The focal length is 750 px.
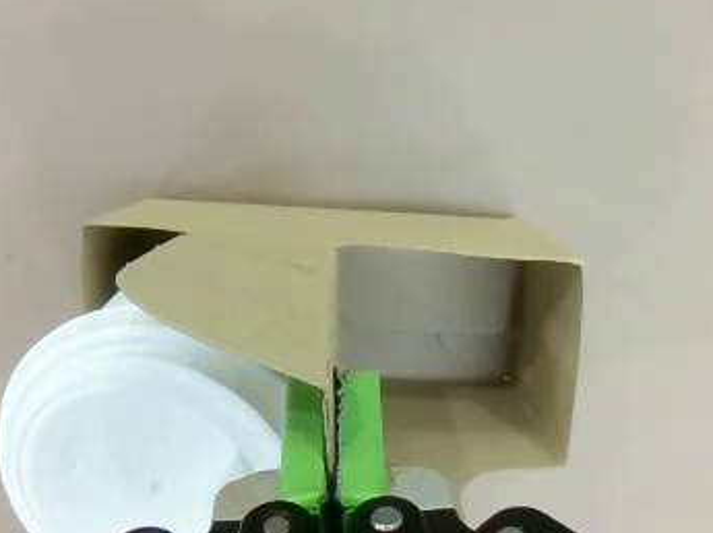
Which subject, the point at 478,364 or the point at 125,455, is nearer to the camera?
the point at 125,455

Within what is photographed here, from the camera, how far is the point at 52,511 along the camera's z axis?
23.0 centimetres

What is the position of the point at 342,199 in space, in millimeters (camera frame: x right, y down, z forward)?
(-7, -31, 349)

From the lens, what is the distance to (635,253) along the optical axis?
1.205 feet

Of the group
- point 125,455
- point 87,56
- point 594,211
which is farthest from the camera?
point 594,211

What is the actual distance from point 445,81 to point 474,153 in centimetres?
3.7

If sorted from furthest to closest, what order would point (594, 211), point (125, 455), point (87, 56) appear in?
point (594, 211), point (87, 56), point (125, 455)

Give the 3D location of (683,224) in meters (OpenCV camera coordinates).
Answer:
(0.171, -0.021, 0.367)

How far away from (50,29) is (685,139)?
1.050 feet

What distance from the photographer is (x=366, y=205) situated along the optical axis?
35.1 cm

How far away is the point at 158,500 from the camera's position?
22.5 centimetres

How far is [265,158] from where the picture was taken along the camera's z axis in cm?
34.2

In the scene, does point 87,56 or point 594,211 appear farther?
point 594,211

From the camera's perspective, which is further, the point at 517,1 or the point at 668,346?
the point at 668,346

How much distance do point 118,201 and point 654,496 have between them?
331mm

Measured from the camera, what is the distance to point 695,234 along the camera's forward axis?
14.52 inches

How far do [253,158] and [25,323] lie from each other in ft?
0.458

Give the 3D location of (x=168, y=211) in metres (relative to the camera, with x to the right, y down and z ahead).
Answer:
(-0.078, -0.023, 0.306)

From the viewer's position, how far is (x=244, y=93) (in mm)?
336

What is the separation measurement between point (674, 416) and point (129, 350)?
301mm

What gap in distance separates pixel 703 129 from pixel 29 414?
33.9cm

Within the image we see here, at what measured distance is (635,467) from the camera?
391 mm

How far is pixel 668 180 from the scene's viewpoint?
1.189 feet
